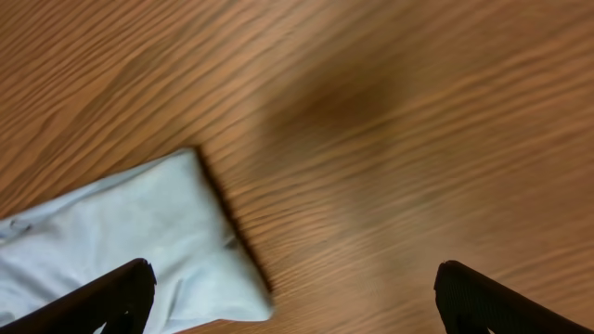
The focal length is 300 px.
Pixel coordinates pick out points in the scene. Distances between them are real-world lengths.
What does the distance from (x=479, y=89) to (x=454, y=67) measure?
0.02 metres

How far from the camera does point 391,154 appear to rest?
222 mm

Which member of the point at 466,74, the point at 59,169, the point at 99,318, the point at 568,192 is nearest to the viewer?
the point at 99,318

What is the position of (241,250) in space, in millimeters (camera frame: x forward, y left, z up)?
(258, 45, -72)

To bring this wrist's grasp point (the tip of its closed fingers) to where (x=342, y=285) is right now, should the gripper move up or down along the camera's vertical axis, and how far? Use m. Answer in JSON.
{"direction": "down", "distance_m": 0.072}

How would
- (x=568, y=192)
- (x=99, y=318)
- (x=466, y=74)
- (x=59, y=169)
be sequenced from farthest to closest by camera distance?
(x=59, y=169), (x=568, y=192), (x=466, y=74), (x=99, y=318)

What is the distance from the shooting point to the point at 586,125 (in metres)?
0.20

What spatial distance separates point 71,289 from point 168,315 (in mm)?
100

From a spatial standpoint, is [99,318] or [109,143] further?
[109,143]

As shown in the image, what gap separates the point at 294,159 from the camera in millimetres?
229

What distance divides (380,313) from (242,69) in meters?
0.24

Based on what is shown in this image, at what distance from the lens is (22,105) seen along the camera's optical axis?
231mm

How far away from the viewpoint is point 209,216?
24.4 centimetres

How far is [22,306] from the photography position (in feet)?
0.97

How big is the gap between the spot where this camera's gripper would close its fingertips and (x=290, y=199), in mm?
147

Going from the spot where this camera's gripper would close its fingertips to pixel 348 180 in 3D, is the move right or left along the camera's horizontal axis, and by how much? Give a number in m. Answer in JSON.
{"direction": "right", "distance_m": 0.042}

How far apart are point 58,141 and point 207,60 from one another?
143mm

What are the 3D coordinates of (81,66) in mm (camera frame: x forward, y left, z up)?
(216, 155, 72)

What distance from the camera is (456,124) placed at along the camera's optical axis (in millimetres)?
210

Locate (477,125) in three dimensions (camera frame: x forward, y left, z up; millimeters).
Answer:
(209, -128, 28)

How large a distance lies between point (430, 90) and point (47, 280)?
37.8 cm

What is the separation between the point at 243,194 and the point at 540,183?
0.22 meters

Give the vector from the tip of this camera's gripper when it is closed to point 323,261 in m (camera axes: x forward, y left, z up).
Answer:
(0.166, -0.025, -0.048)

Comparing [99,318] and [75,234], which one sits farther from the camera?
[75,234]

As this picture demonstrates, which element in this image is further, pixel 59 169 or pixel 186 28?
pixel 59 169

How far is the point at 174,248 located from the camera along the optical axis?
26.0 centimetres

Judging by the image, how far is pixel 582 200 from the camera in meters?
0.22
